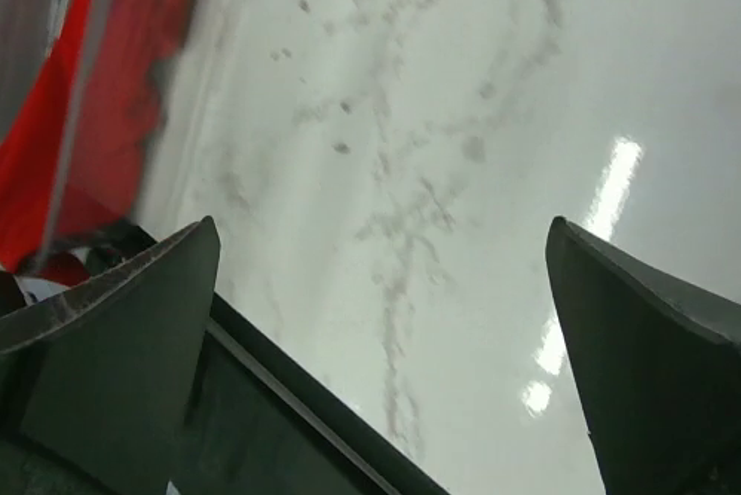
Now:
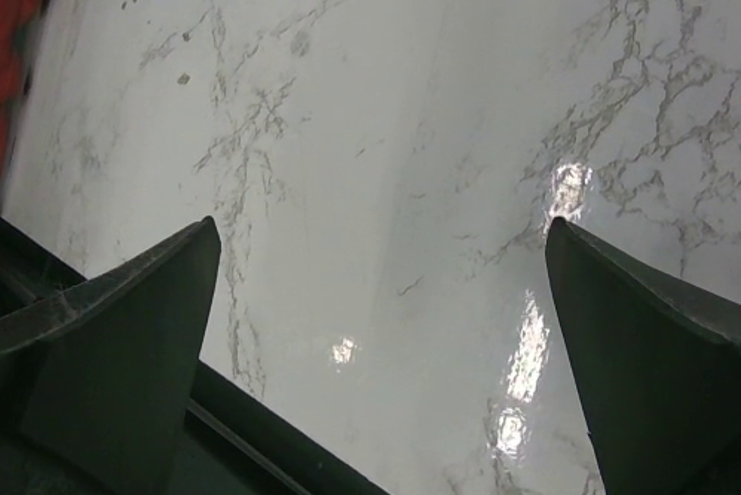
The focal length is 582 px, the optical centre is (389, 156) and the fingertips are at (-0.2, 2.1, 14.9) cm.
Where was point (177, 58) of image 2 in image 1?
[335, 125]
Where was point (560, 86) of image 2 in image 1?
out of view
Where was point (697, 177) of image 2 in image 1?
out of view
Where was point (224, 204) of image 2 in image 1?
[385, 280]
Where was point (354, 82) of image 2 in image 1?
[531, 202]
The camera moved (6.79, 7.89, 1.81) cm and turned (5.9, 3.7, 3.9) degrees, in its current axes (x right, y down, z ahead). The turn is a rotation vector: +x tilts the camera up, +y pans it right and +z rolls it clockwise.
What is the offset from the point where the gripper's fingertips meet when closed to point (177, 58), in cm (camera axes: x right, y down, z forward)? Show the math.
Match in image 1: (335, 125)
Lens distortion: small
Corrected for the turn = (335, 125) rotated by (-5.9, -3.7, -3.9) degrees = (297, 190)
Shift in y = 190 - 58 = 132 px
Pixels from centre = 190 - 156 = 34 px
Depth = (focal length * move down - pixels from centre * move ahead) / shift = (582 * 7.89 - 34 * 1.81) / 132 = (4591.98 - 61.54) / 132 = 4530.44 / 132 = 34.3 cm
Right of the camera = (x - centre x) * depth / focal length = (177 - 389) * 34.3 / 582 = -12.5 cm
Down from the camera = (y - centre y) * depth / focal length = (58 - 156) * 34.3 / 582 = -5.8 cm
From the fingertips = (right, down, depth) - fingertips = (-12.5, -5.8, 34.3) - (-0.2, 2.1, 14.9) = (-12.3, -7.9, 19.4) cm
Between the fingers? no
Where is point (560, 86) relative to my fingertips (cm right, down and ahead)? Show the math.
Match in image 1: out of view, so can't triangulate
Depth ~ 20.2 cm
Right of the camera = (x - centre x) * depth / focal length = (560 - 389) * 20.2 / 582 = 5.9 cm
Down from the camera = (y - centre y) * depth / focal length = (86 - 156) * 20.2 / 582 = -2.4 cm
From the fingertips = (right, down, depth) - fingertips = (5.9, -2.4, 20.2) - (-0.2, 2.1, 14.9) = (6.1, -4.5, 5.3) cm
Between the fingers? no
